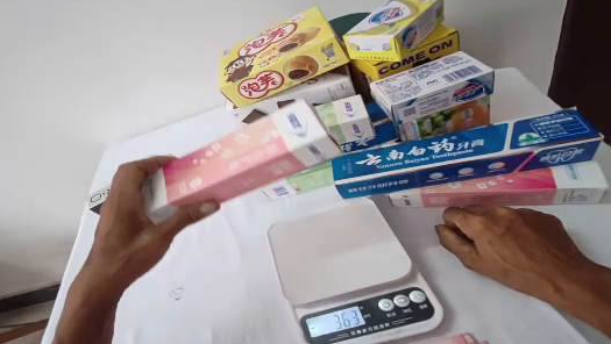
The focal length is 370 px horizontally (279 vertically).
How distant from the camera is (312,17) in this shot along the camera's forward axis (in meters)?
0.455

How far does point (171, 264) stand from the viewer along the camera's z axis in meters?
0.483

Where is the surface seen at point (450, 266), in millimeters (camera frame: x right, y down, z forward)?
(138, 121, 369)

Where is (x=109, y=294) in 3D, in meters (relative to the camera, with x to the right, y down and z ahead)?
(-0.151, 0.125, 0.270)

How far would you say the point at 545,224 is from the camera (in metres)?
0.327

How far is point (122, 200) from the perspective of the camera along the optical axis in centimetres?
29.0

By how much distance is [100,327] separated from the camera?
0.270 meters

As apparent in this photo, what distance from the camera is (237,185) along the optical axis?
30.5 cm

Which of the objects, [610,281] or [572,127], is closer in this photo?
[610,281]

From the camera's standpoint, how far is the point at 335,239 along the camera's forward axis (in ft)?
1.285

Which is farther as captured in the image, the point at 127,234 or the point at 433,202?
the point at 433,202

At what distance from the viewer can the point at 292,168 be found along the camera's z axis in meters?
0.306

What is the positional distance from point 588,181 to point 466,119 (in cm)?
13.3

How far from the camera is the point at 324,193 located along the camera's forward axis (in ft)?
1.598

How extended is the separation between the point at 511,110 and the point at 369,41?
0.257 m

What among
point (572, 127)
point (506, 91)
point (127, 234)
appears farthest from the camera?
point (506, 91)

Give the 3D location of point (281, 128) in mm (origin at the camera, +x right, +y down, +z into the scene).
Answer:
(-20, -46, 298)

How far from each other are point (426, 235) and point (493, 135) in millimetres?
146

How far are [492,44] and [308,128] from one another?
0.682m

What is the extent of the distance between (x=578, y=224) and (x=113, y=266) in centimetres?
40.7

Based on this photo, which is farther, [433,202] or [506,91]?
[506,91]

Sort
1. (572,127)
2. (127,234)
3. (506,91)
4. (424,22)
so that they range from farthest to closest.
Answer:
1. (506,91)
2. (424,22)
3. (572,127)
4. (127,234)

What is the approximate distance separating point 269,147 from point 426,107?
0.589ft
